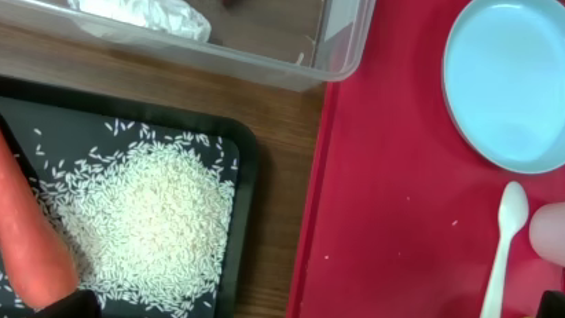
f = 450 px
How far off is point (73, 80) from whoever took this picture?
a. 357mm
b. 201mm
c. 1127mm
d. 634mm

a

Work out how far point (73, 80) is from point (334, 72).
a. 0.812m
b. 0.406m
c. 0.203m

c

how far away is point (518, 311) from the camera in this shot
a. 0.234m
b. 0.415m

b

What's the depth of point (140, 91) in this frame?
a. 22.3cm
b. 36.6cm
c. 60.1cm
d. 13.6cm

b

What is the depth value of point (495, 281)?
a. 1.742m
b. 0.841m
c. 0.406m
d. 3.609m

c

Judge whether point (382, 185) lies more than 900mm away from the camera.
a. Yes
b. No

b

